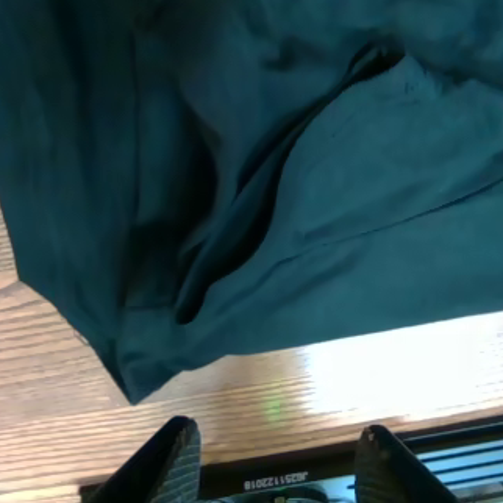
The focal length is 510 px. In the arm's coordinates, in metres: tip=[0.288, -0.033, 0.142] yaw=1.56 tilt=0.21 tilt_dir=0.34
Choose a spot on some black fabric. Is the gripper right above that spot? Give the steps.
Black fabric: at (313, 161)
Where the gripper would land: (254, 128)
Gap right in the picture ≈ 0.025 m
Gap up in the picture ≈ -0.015 m
Picture right, in the arm's axes = (cos(yaw), sin(yaw)) = (cos(1.56), sin(1.56)) = (0.011, 1.000)
Picture up, in the arm's axes = (-sin(yaw), cos(yaw)) = (-1.000, 0.011)
Move = gap right × picture right + gap up × picture up = 0.025 × (0.011, 1.000) + (-0.015) × (-1.000, 0.011) = (0.015, 0.025) m
Target = tip + move = (0.288, -0.033) + (0.015, 0.025) = (0.303, -0.008) m
Length of the move = √(0.015² + 0.025²) = 0.029 m
Lined up (within 0.02 m)? 0.029 ≥ 0.02, so no
